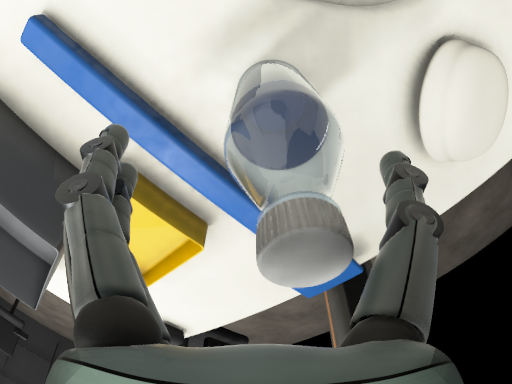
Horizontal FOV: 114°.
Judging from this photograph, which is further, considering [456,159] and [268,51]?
[456,159]

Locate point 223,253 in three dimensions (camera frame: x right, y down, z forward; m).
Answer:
(-0.055, 0.104, 0.424)

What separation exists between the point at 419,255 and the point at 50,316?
14.942 feet

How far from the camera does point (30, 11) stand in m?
0.173

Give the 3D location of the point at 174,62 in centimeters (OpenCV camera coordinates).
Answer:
(-8.7, -13.8, 24.1)

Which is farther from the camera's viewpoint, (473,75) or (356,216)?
(356,216)

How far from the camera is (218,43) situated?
230mm

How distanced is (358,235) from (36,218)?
0.468 m

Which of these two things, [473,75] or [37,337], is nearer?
[473,75]

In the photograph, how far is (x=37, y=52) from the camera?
0.186 metres

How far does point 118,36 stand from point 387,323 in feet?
1.039

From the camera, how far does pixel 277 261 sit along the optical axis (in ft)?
0.288

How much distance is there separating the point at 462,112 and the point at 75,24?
1.479ft

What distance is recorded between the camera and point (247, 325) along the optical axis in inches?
89.49

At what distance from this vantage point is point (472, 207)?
137.9cm

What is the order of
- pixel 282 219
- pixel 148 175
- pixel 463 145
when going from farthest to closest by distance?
pixel 148 175, pixel 463 145, pixel 282 219

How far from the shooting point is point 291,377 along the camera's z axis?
2.8 cm

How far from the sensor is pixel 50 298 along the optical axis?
2.275 meters

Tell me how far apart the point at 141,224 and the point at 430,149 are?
42.7cm

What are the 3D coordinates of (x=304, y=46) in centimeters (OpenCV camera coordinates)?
(5.0, -15.0, 23.2)

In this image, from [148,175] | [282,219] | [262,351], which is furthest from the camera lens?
[148,175]

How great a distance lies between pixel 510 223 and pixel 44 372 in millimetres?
6737

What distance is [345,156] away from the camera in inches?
12.28
